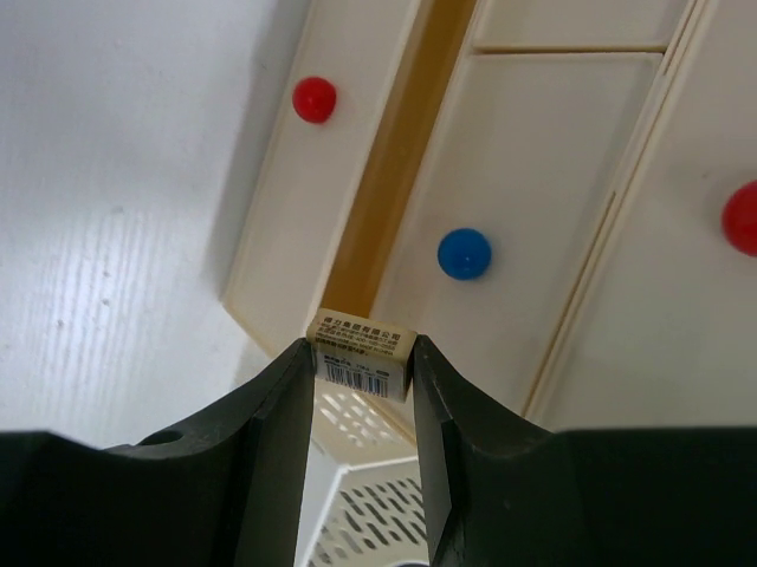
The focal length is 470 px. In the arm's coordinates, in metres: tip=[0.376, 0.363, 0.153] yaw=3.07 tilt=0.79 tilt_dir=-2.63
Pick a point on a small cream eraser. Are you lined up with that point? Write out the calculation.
Small cream eraser: pixel (361, 354)
Spot straight below the gripper: (364, 347)
Error right in the image ≈ -0.010 m
Error up in the image ≈ 0.007 m
Image right, in the arm's axes = (cos(yaw), sin(yaw)) = (cos(3.07), sin(3.07)) = (-0.997, 0.072)
Image up, in the arm's axes = (-sin(yaw), cos(yaw)) = (-0.072, -0.997)
Move = error right × image right + error up × image up = -0.010 × (-0.997, 0.072) + 0.007 × (-0.072, -0.997) = (0.009, -0.008) m
Goal = tip + move = (0.376, 0.363) + (0.009, -0.008) = (0.385, 0.355) m
Distance to move = √(0.009² + (-0.008)²) = 0.012 m
Lined up (within 0.02 m)? 0.012 < 0.02, so yes
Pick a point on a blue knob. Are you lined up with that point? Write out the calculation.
Blue knob: pixel (464, 254)
Spot straight below the gripper: (364, 347)
Error right in the image ≈ 0.046 m
Error up in the image ≈ 0.019 m
Image right, in the arm's axes = (cos(yaw), sin(yaw)) = (cos(3.07), sin(3.07)) = (-0.997, 0.072)
Image up, in the arm's axes = (-sin(yaw), cos(yaw)) = (-0.072, -0.997)
Move = error right × image right + error up × image up = 0.046 × (-0.997, 0.072) + 0.019 × (-0.072, -0.997) = (-0.047, -0.016) m
Goal = tip + move = (0.376, 0.363) + (-0.047, -0.016) = (0.329, 0.347) m
Distance to move = √((-0.047)² + (-0.016)²) = 0.050 m
Lined up (within 0.02 m)? 0.050 ≥ 0.02, so no
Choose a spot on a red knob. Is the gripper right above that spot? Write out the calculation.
Red knob: pixel (314, 97)
Spot straight below the gripper: (364, 347)
Error right in the image ≈ 0.037 m (measured in the arm's xy plane; from this camera angle, the point appears left of the landing spot)
Error up in the image ≈ 0.068 m
Image right, in the arm's axes = (cos(yaw), sin(yaw)) = (cos(3.07), sin(3.07)) = (-0.997, 0.072)
Image up, in the arm's axes = (-sin(yaw), cos(yaw)) = (-0.072, -0.997)
Move = error right × image right + error up × image up = 0.037 × (-0.997, 0.072) + 0.068 × (-0.072, -0.997) = (-0.042, -0.065) m
Goal = tip + move = (0.376, 0.363) + (-0.042, -0.065) = (0.334, 0.298) m
Distance to move = √((-0.042)² + (-0.065)²) = 0.077 m
Lined up (within 0.02 m)? 0.077 ≥ 0.02, so no
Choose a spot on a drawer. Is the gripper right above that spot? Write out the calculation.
Drawer: pixel (509, 24)
Spot straight below the gripper: (364, 347)
Error right in the image ≈ 0.087 m
Error up in the image ≈ 0.093 m
Image right, in the arm's axes = (cos(yaw), sin(yaw)) = (cos(3.07), sin(3.07)) = (-0.997, 0.072)
Image up, in the arm's axes = (-sin(yaw), cos(yaw)) = (-0.072, -0.997)
Move = error right × image right + error up × image up = 0.087 × (-0.997, 0.072) + 0.093 × (-0.072, -0.997) = (-0.093, -0.086) m
Goal = tip + move = (0.376, 0.363) + (-0.093, -0.086) = (0.283, 0.277) m
Distance to move = √((-0.093)² + (-0.086)²) = 0.127 m
Lined up (within 0.02 m)? 0.127 ≥ 0.02, so no
